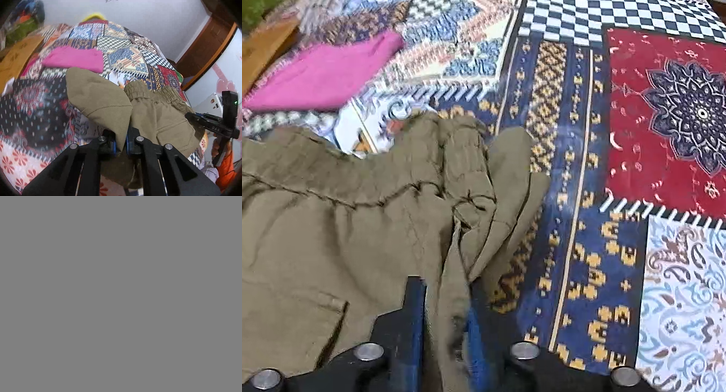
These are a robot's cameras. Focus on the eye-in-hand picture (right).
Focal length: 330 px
Query: depth from camera for the bedspread at x=688, y=111
Result: 247 millimeters, roughly.
Query: Could you estimate how far the surface at x=644, y=253 is from the camera?
Result: Estimated at 196 millimeters.
Query: Next, the distance between the bedspread at x=688, y=111 and the surface at x=680, y=40.
Result: Best guess: 101 millimeters.
Query: Which is further into the scene, the surface at x=680, y=40 or the surface at x=600, y=272?
Result: The surface at x=680, y=40 is more distant.
Query: Estimate the camera's range to the surface at x=368, y=111.
Result: Depth: 308 millimeters.
Query: Say the depth of the surface at x=676, y=66.
Result: Somewhere near 263 millimeters.
